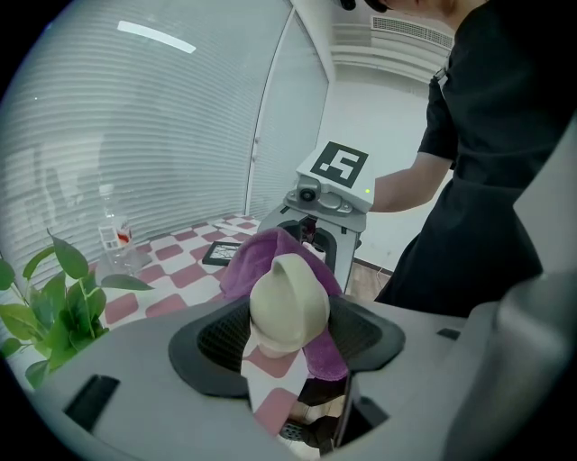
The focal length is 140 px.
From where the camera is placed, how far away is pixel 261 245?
0.132 metres

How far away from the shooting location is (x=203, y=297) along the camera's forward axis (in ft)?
0.820

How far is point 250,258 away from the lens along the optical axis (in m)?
0.133

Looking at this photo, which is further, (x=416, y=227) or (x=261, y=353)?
(x=416, y=227)

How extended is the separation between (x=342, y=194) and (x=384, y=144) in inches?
76.64

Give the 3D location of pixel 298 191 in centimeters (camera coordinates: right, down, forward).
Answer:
(1.0, -4.2, 14.5)

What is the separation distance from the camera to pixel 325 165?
14.3cm

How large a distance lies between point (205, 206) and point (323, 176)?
62.0 cm

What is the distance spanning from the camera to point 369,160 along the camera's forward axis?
129 mm

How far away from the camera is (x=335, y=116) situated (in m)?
1.401

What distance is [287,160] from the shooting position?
1.086 m

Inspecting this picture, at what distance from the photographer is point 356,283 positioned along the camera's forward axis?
5.059 feet

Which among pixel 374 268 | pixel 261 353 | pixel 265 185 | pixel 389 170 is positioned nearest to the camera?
pixel 261 353

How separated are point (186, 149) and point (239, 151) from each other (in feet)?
0.935

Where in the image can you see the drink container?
[289,301]

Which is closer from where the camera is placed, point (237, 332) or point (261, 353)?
point (237, 332)

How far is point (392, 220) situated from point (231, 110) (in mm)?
2062

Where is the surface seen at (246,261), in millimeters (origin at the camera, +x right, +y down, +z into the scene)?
(-44, 33, 133)
